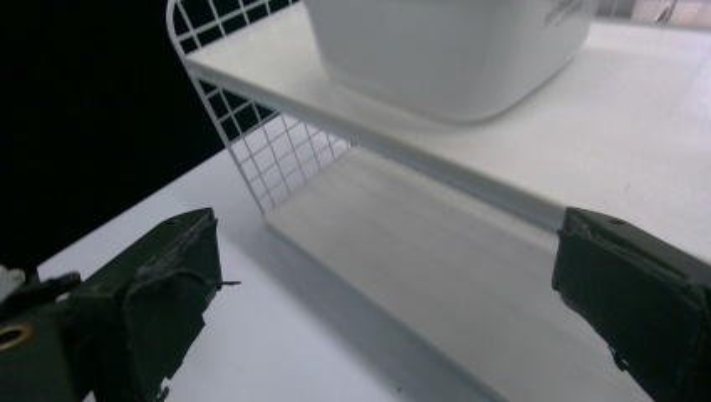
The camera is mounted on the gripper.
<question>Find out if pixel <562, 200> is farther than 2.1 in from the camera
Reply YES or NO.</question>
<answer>YES</answer>
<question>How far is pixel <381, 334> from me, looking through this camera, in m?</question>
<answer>0.31 m, roughly.</answer>
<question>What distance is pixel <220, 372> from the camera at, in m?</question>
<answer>I'd estimate 0.31 m.</answer>
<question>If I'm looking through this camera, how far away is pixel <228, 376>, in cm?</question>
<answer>I'd estimate 31 cm.</answer>
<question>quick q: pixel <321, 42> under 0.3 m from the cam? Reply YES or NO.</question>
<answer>YES</answer>
